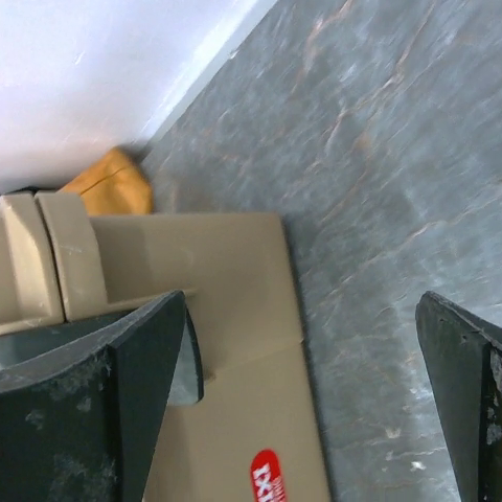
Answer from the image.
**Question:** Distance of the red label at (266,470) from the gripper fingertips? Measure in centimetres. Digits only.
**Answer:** 19.9

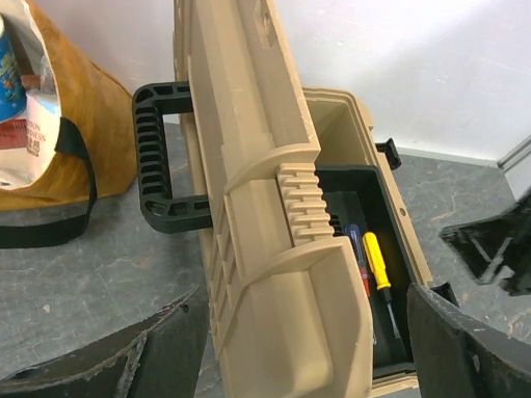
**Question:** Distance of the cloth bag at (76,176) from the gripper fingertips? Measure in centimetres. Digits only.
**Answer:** 38.0

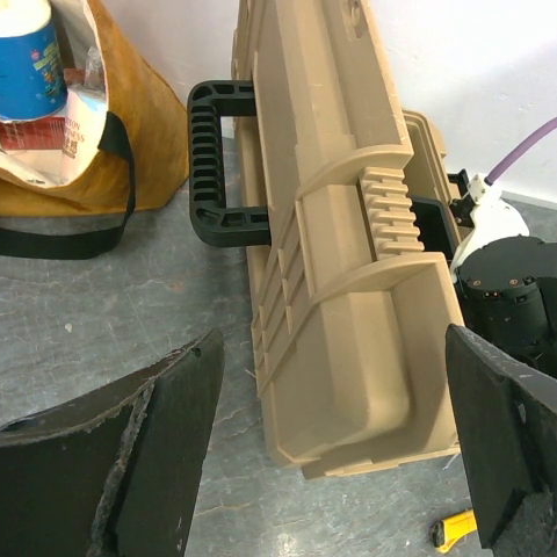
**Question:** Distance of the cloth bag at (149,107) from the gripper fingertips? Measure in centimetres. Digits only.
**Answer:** 40.1

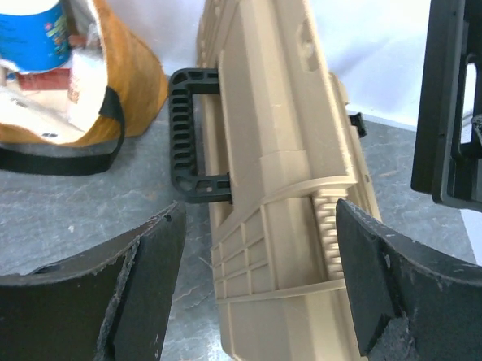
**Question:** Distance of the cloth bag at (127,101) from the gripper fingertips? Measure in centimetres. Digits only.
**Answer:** 32.9

